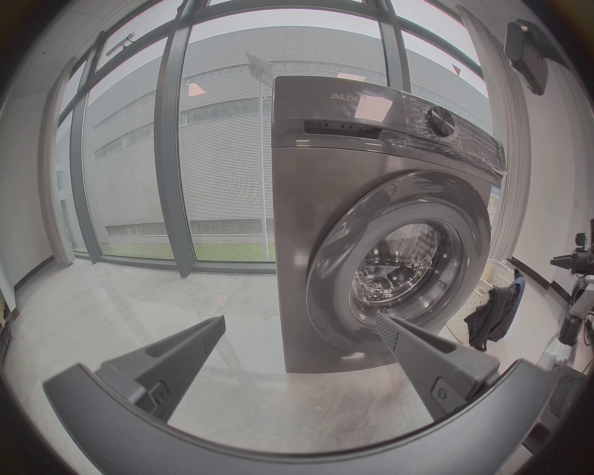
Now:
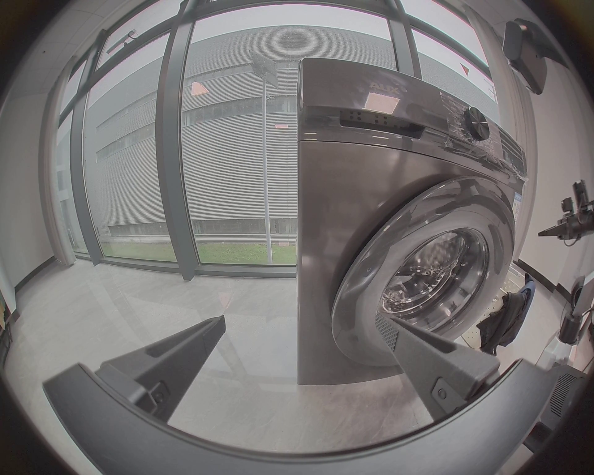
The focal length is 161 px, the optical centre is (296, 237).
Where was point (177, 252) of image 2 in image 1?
[175, 251]
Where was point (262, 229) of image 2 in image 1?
[259, 229]
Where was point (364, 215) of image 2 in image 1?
[330, 210]
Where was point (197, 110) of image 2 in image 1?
[195, 111]
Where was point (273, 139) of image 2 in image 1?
[266, 141]
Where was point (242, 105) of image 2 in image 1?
[236, 108]
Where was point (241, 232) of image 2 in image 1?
[236, 230]
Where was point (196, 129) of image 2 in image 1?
[194, 129]
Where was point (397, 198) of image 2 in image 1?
[361, 195]
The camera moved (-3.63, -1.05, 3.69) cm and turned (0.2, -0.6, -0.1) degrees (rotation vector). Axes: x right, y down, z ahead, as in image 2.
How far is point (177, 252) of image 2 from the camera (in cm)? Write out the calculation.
Match in image 1: (175, 251)
Lens distortion: too large to triangulate
Depth by eye ≈ 91.3 cm
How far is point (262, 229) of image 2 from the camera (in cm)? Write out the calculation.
Match in image 1: (259, 229)
Lens distortion: small
With the camera's turn undone = (259, 229) rotated by (-0.2, 0.6, 0.1) degrees = (261, 230)
Disparity in x = 261 - 262 = -1 px, too small to triangulate
Depth by eye ≈ 101.5 cm
